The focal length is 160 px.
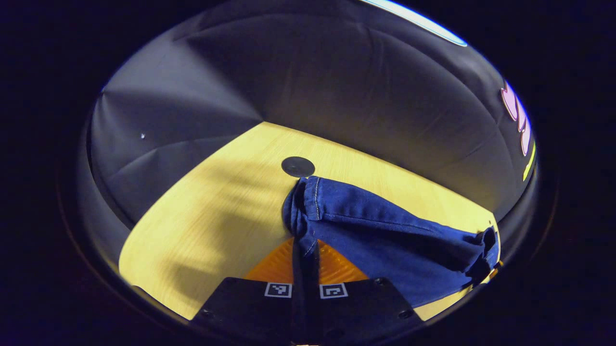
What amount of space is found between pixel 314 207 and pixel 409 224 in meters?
0.136

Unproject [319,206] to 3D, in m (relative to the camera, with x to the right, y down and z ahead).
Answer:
(0.015, 0.042, 0.181)

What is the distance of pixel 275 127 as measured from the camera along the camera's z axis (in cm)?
33.2

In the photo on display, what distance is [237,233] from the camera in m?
0.148

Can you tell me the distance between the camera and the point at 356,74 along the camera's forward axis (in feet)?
0.578

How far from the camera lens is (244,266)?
4.77 inches

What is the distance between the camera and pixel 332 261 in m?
0.101

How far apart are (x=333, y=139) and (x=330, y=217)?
0.214 m

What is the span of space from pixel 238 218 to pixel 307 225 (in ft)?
0.266

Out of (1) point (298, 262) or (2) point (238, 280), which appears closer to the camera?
(2) point (238, 280)

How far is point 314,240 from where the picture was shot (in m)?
0.144

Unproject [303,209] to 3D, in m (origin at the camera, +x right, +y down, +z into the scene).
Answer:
(-0.004, 0.046, 0.181)

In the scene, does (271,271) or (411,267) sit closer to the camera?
(271,271)

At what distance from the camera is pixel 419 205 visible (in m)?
0.239

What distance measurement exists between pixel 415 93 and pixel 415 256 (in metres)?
0.269

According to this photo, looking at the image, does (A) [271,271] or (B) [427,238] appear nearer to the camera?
(A) [271,271]

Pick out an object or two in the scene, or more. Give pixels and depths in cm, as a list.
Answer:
- jeans (385, 235): 16.7 cm
- table (211, 216): 15.2 cm
- dark round disc (298, 166): 25.2 cm

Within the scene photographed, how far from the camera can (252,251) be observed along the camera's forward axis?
13.7 centimetres
